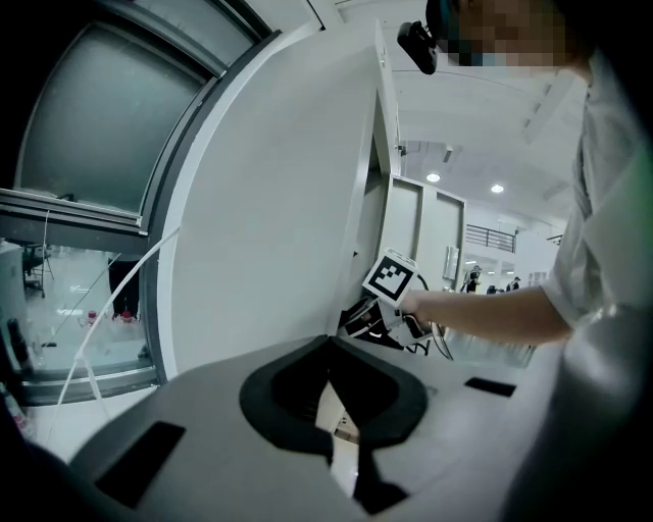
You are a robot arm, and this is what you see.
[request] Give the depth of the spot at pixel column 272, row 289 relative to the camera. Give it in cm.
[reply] 12.2
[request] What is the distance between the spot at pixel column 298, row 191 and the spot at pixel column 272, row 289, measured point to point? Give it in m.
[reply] 0.084
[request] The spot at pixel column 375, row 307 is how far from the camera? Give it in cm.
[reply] 23.5
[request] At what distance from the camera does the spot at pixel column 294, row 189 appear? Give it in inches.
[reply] 4.8
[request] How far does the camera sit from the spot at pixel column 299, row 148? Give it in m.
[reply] 0.124
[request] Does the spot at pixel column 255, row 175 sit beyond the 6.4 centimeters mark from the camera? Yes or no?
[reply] Yes
